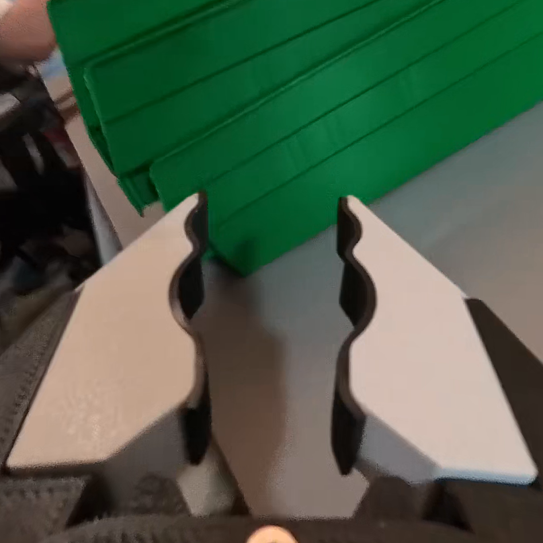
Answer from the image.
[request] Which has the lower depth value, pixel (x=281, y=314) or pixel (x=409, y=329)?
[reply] pixel (x=409, y=329)
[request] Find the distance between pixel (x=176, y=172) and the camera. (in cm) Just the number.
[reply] 21.9
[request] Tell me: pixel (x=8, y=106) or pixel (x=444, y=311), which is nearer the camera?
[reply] pixel (x=444, y=311)
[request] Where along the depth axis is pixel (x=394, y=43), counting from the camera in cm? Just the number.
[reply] 22.0
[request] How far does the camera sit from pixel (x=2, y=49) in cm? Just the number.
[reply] 76.5
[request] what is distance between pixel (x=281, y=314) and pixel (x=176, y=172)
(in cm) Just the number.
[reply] 9.7
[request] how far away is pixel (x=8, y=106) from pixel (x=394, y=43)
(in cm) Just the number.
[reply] 88.6
